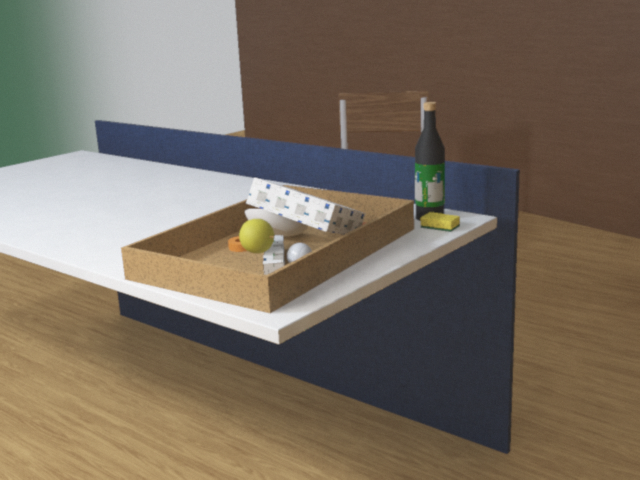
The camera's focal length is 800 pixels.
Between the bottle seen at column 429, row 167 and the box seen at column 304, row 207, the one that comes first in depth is the box.
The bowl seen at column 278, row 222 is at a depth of 1.9m.
